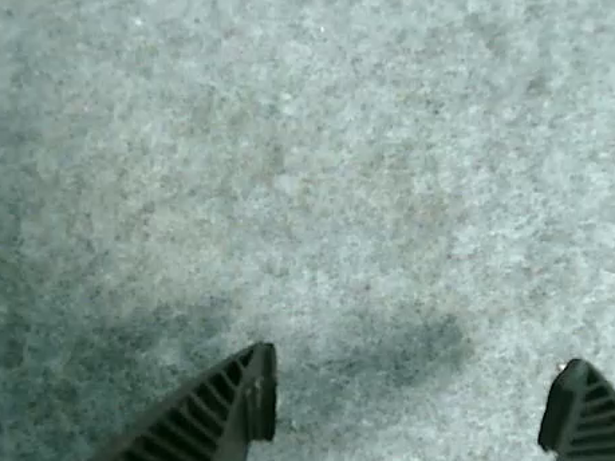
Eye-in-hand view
- Give me the range from the camera to the point at (365,157).
A. 5.8 inches B. 1.4 inches C. 2.8 inches D. 12.0 inches
- A
- Give me the range from the camera to the point at (244,182).
A. 59.9 inches B. 27.4 inches C. 5.8 inches D. 12.6 inches
- C
- Give me the range from the camera to the point at (539,401).
A. 45.5 inches B. 5.3 inches C. 10.9 inches D. 22.3 inches
- B
- Give me the range from the camera to the point at (434,40).
A. 27.0 inches B. 12.8 inches C. 57.2 inches D. 6.0 inches
- D
- Give me the range from the camera to the point at (56,44).
A. 20.0 inches B. 11.0 inches C. 36.4 inches D. 6.0 inches
- D
- Give me the range from the camera to the point at (430,123).
A. 5.8 inches B. 4.0 inches C. 8.5 inches
- A
- Taking depth into account, what's the distance between the point at (523,355) and the point at (365,157)?
A. 2.3 inches B. 4.1 inches C. 1.3 inches
- A
